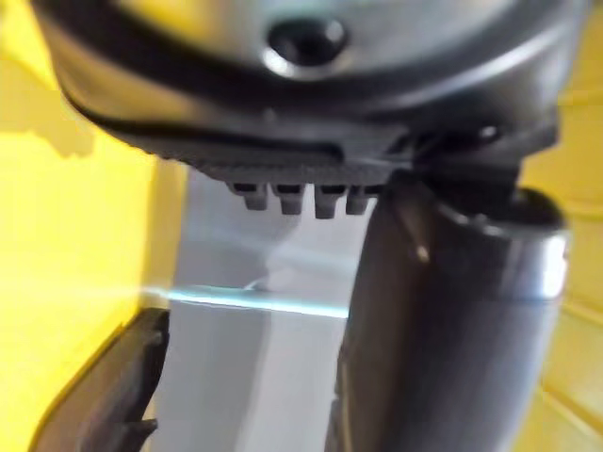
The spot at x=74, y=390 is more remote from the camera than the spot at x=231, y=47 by 11 centimeters.
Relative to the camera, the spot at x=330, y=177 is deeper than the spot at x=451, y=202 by 2 centimeters.
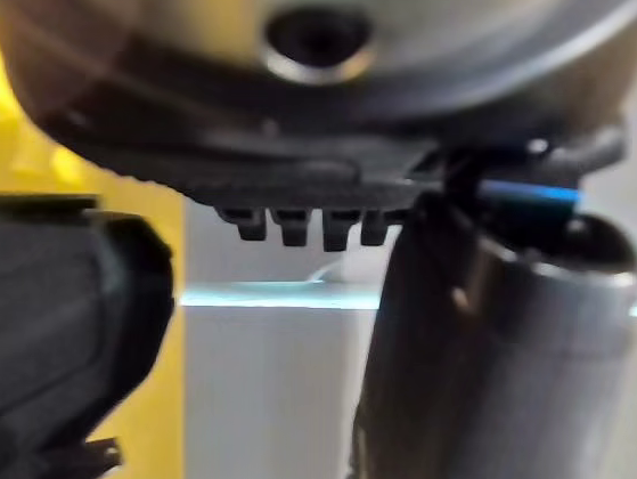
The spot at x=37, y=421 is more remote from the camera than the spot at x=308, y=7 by 11 centimeters.
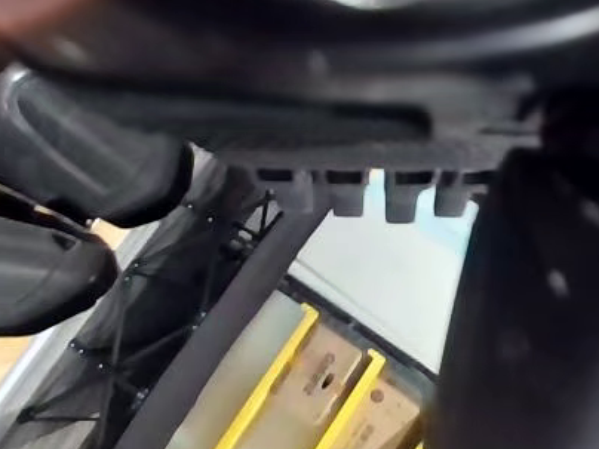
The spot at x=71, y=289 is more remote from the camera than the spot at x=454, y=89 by 54 centimeters.
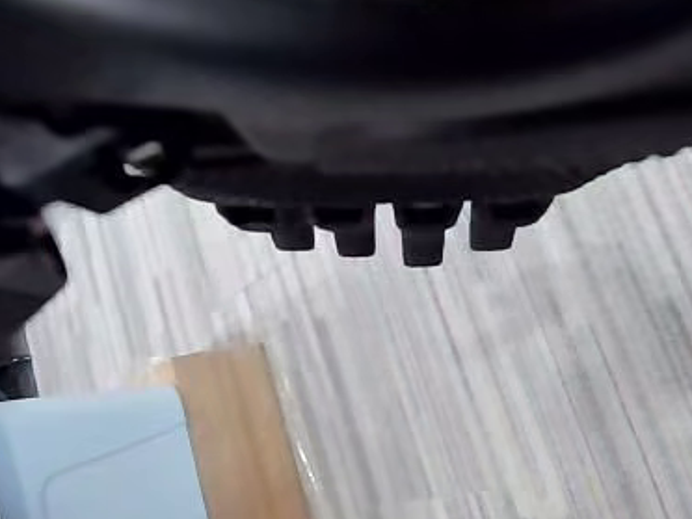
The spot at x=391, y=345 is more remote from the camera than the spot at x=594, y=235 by 27 centimeters.
